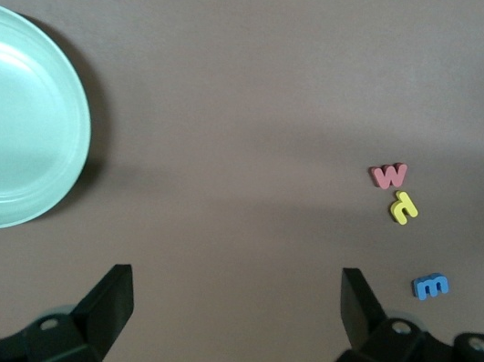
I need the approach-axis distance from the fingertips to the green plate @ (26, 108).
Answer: 163 mm from the fingertips.
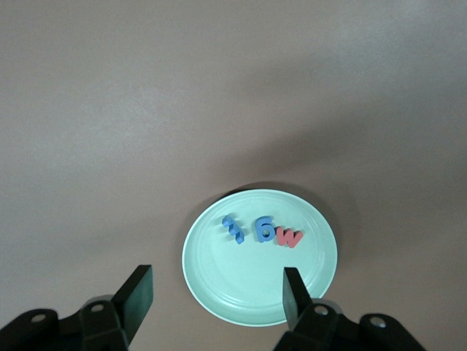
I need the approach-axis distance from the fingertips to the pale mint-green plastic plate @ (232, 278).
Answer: 224 mm from the fingertips.
